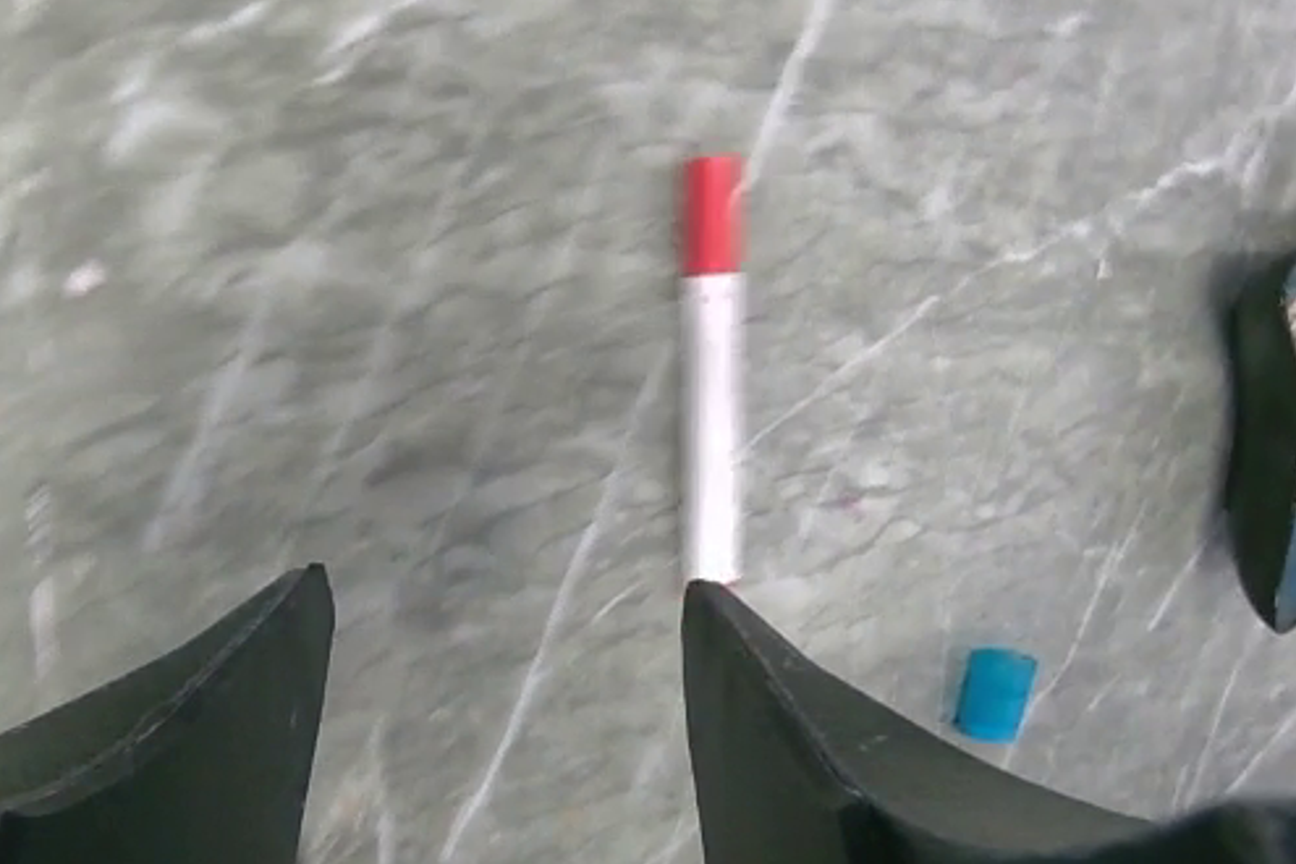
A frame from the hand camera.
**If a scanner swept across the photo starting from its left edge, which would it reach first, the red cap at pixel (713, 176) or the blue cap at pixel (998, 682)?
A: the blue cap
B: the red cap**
B: the red cap

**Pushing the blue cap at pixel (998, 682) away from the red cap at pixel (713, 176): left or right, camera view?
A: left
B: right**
B: right

